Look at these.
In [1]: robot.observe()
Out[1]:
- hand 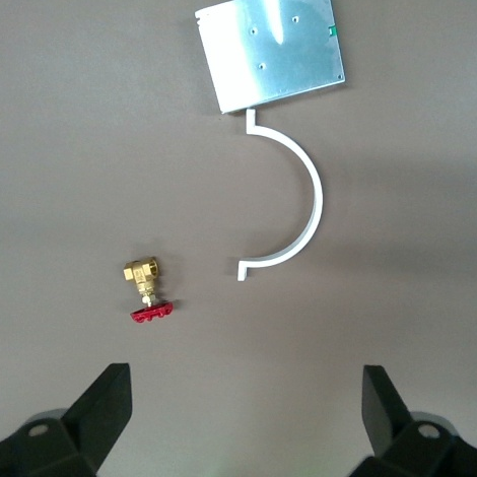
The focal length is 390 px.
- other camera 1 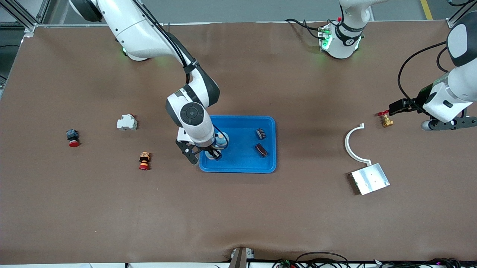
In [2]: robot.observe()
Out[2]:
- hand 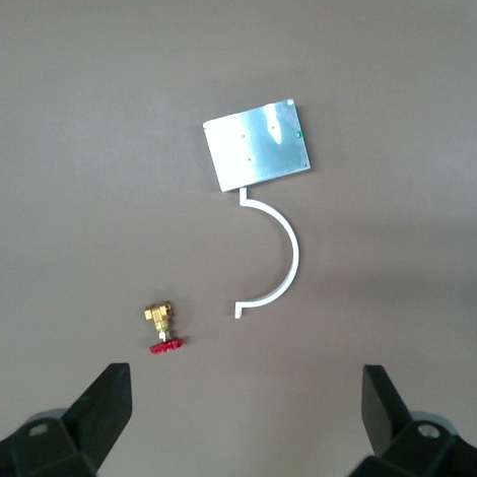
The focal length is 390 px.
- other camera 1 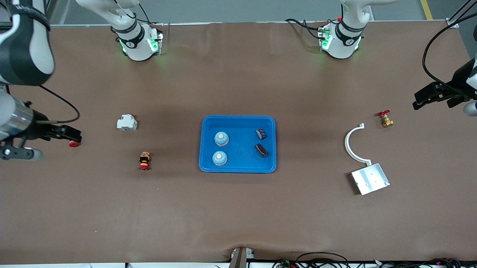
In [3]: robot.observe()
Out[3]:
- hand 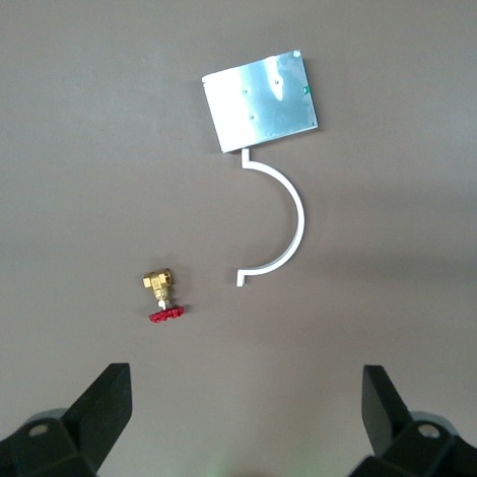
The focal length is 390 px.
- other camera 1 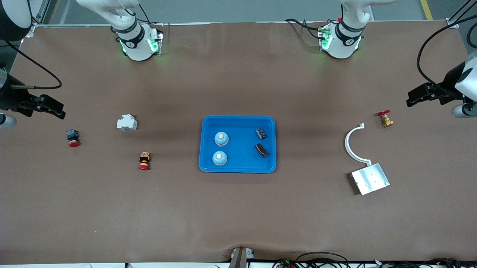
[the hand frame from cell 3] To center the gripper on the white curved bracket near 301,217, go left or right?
For the white curved bracket near 301,217, it's right.
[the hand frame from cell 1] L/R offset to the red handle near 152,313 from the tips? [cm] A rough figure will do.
Should be 13 cm to the left.
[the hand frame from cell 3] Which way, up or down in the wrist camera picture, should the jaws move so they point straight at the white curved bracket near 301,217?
Up, in its own frame.
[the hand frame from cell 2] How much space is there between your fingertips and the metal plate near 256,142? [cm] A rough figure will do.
43 cm.
